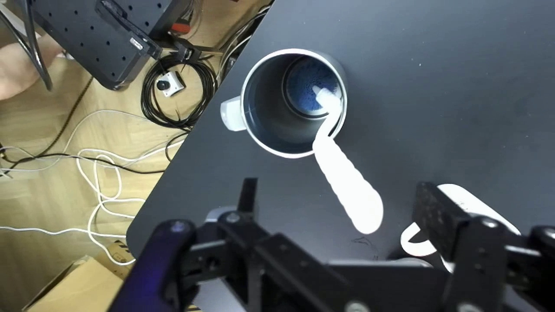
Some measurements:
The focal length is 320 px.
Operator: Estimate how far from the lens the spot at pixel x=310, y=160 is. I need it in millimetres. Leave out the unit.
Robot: 498
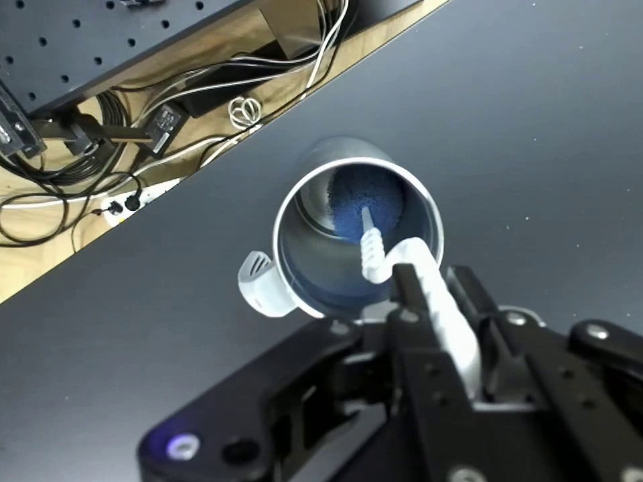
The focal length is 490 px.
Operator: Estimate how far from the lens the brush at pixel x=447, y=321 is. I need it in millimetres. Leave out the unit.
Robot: 134
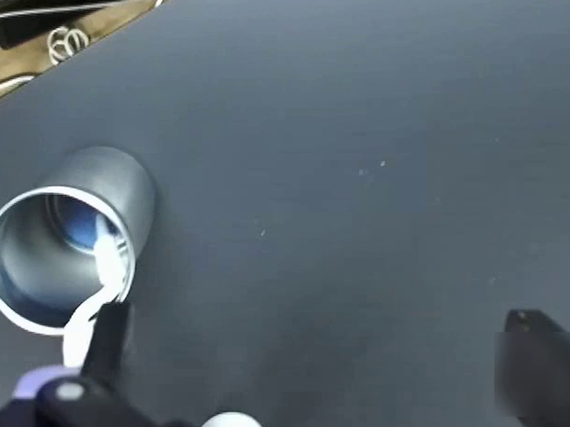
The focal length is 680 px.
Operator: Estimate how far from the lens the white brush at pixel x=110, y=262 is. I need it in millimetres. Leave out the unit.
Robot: 383
